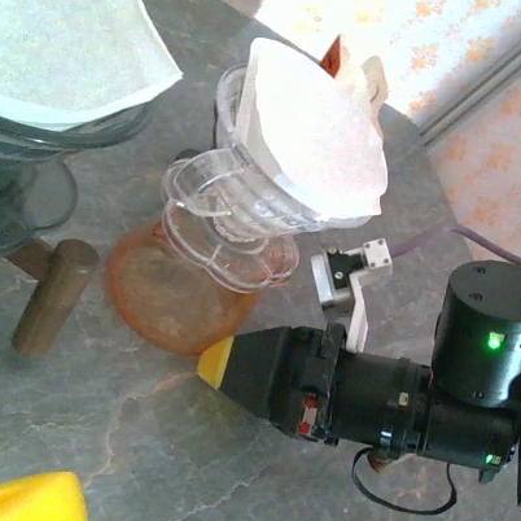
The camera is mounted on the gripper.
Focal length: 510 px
- If a vertical line swept across the image from right to left, which would it hit last: the wooden handle seen at x=52, y=296 or the white coffee filter seen at x=314, y=127?
A: the wooden handle
B: the white coffee filter
- A: the wooden handle
- Seen from in front of a backlit sign showing this photo, does the wooden handle seen at x=52, y=296 appear to the left or right of the white coffee filter seen at x=314, y=127?
A: right
B: left
- B: left
